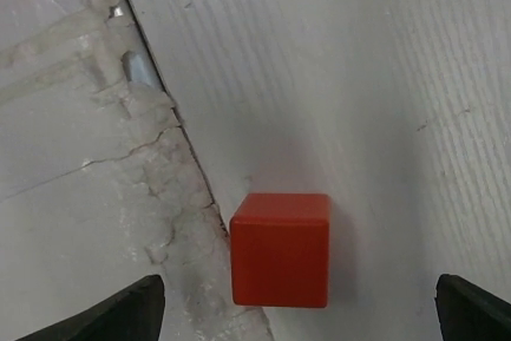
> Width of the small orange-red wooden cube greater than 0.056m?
no
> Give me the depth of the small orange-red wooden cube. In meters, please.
0.140m
